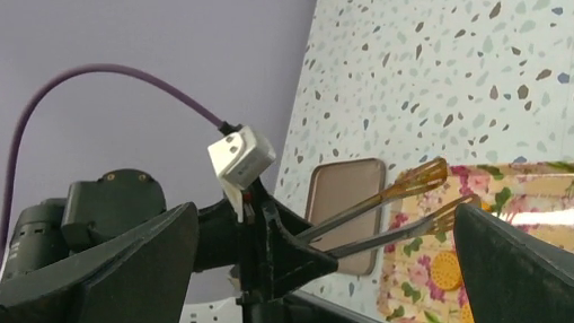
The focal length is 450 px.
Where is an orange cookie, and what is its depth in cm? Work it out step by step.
Location: (444, 267)
Edges: (440, 253), (449, 289)
Size in pixels = sqrt((449 - 440)**2 + (289 - 253)**2) = 37 px
True size ~ 4.5 cm
Distance from the camera = focal length * true size / size in pixels = 450 * 4.5 / 37 = 54.7 cm
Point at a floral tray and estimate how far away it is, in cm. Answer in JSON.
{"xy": [554, 201], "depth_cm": 47.7}
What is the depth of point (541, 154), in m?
0.506
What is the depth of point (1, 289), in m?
0.080
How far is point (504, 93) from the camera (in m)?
0.565
